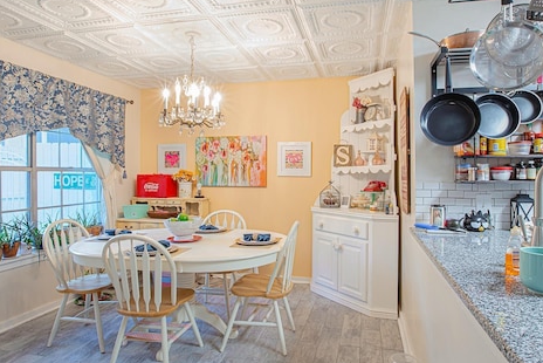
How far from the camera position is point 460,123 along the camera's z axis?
2003mm

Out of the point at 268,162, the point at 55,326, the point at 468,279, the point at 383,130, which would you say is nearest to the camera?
the point at 468,279

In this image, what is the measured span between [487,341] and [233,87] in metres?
4.02

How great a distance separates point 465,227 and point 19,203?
3.64 metres

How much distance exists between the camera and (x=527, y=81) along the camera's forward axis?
3.73 ft

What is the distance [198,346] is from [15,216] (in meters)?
2.04

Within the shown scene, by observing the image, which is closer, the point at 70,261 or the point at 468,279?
the point at 468,279

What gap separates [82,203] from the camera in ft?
13.3

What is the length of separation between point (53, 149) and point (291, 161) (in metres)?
2.45

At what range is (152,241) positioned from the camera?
216cm

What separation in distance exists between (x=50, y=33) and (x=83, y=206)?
1.84 m

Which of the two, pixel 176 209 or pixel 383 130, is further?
pixel 176 209

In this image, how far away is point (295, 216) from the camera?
422cm

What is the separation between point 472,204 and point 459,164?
0.87 ft

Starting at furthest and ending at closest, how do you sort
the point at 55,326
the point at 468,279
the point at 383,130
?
the point at 383,130
the point at 55,326
the point at 468,279

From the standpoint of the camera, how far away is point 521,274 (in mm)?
960

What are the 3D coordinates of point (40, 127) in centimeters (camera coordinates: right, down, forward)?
(-203, -48, 331)

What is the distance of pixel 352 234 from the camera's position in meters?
3.32

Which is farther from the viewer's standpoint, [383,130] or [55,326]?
[383,130]

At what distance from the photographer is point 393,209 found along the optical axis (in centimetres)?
316

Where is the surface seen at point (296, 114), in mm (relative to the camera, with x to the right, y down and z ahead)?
(307, -795, 4204)

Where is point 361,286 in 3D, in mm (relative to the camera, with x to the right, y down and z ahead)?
(829, 960, 3255)

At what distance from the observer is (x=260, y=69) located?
12.6 feet
